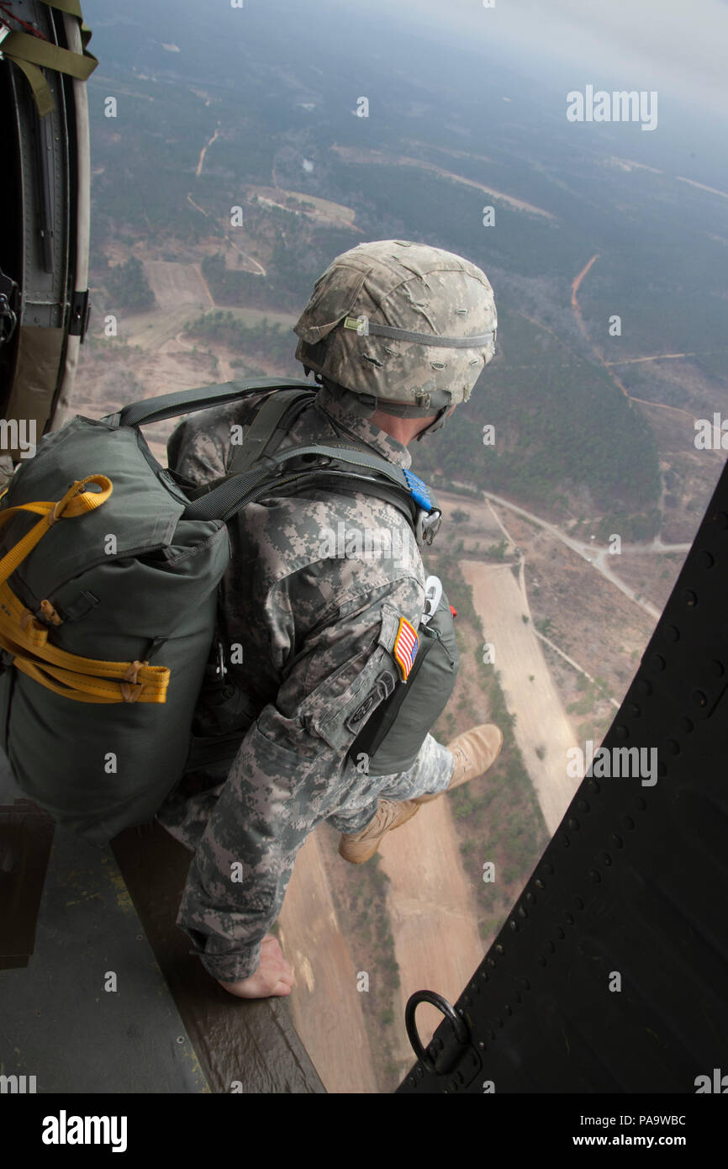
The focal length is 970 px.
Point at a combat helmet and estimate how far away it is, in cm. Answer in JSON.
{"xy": [401, 326], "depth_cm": 123.0}
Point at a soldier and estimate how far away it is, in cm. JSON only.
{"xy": [329, 602], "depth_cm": 116.0}
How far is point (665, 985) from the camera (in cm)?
84.9
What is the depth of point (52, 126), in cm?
183.5
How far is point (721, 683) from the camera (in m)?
0.779
